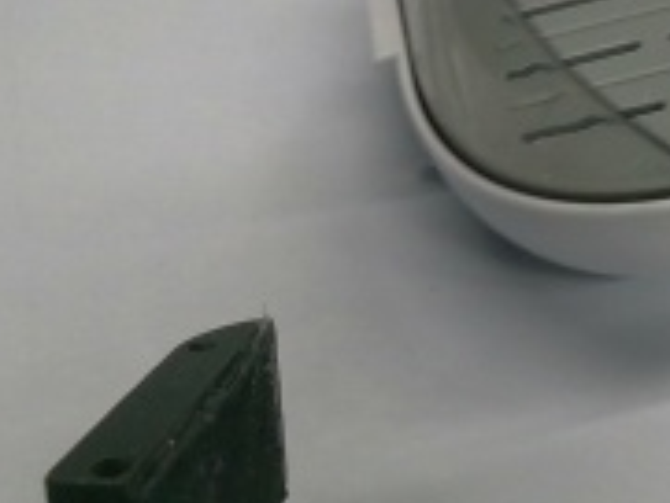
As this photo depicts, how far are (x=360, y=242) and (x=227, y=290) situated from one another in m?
0.028

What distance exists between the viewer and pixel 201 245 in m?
0.167

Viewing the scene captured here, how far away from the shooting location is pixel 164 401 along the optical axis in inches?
3.14

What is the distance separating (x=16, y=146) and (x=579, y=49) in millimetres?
118

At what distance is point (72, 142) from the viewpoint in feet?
0.607

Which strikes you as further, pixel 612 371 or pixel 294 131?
pixel 294 131

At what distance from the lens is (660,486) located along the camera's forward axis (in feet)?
0.427

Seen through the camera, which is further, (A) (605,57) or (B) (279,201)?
(B) (279,201)

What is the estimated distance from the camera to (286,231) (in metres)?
0.168

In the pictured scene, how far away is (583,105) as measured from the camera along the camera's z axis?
0.146 meters

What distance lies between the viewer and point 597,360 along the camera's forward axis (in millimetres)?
146

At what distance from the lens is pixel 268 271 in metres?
0.162

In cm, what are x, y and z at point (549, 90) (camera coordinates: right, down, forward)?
(4.1, -3.1, 15.1)

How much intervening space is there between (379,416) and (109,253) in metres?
0.063

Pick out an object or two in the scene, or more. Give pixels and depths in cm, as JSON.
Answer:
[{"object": "dish", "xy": [653, 61], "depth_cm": 14.7}]

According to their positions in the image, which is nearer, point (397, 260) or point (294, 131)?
point (397, 260)

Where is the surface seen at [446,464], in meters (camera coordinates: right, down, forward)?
(0.019, 0.037, 0.135)

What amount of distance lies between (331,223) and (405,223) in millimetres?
15
